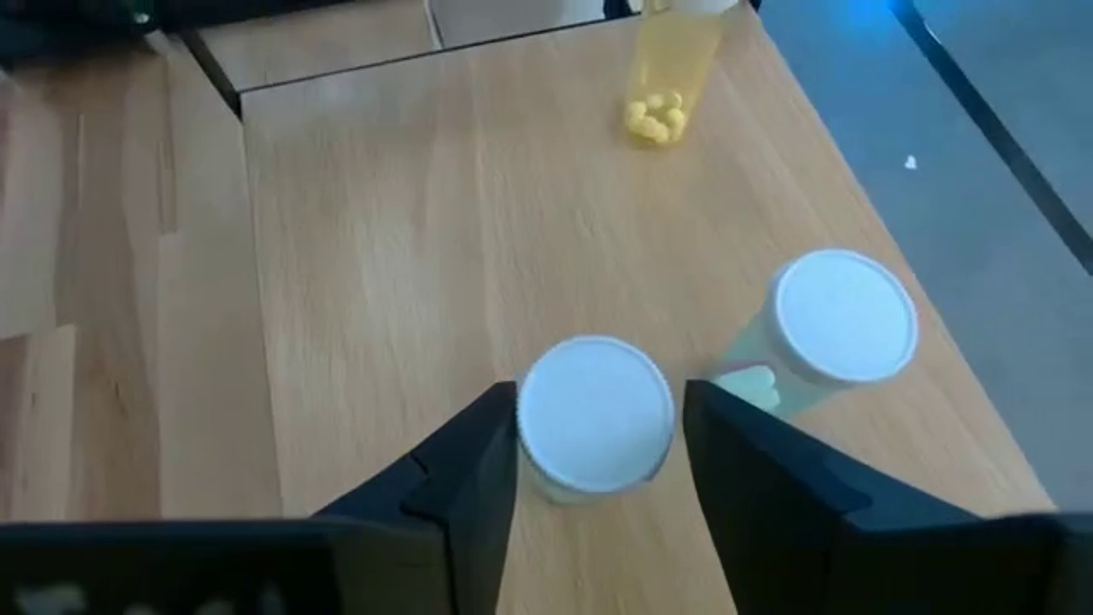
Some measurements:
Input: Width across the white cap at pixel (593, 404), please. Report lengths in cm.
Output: 2.6 cm.
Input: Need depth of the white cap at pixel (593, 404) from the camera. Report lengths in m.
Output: 0.095 m.
